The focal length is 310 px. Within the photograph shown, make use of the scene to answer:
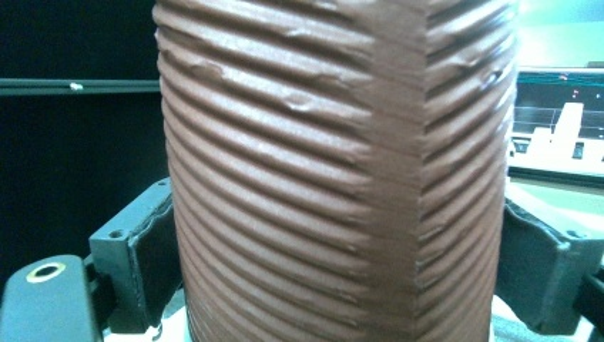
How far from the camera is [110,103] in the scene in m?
0.94

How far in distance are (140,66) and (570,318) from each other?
3.784ft

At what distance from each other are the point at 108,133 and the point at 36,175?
0.22m

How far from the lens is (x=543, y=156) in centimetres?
135.3

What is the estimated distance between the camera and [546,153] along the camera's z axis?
134.5 centimetres

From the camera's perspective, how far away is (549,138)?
1339 mm

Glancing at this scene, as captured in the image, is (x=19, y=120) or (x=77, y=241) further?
(x=77, y=241)

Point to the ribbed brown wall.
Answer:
[335, 177]

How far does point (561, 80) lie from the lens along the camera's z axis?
148.9cm

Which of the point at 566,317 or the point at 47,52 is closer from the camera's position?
the point at 566,317

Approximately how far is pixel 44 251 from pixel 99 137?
1.162 feet

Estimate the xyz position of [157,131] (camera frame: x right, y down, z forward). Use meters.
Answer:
(-0.511, -0.138, 1.097)

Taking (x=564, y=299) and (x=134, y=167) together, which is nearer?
(x=564, y=299)

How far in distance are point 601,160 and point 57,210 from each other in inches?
77.76

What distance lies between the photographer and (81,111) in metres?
0.88

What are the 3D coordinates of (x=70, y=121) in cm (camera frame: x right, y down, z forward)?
(-64.6, -13.7, 86.1)

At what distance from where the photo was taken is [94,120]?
91.5cm

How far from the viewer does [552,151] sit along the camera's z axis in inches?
52.46
